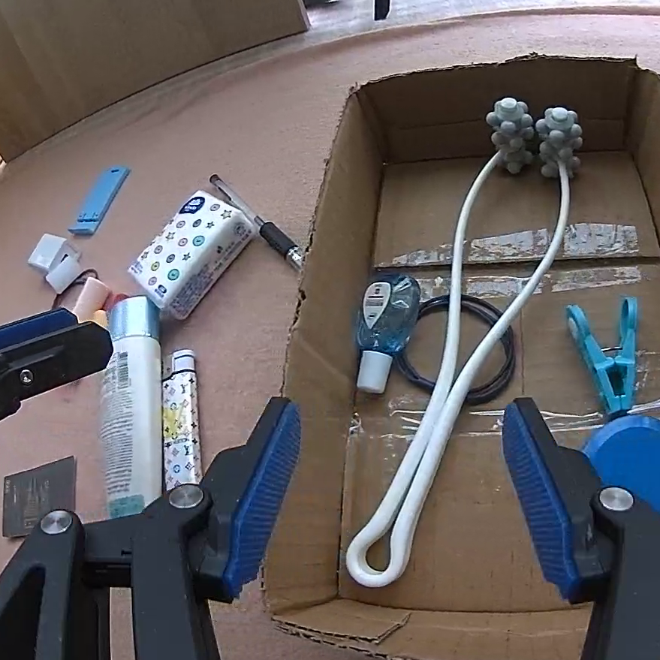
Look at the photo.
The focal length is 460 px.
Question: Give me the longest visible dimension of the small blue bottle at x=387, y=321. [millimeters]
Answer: 57 millimeters

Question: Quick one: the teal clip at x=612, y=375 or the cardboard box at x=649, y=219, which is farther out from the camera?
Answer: The cardboard box

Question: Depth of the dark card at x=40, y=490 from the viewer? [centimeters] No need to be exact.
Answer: 22 centimeters

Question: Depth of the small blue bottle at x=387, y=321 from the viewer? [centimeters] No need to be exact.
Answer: 21 centimeters

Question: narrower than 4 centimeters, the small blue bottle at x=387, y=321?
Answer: Yes

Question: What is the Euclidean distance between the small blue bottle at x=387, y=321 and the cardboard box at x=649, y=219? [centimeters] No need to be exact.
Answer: 15 centimeters

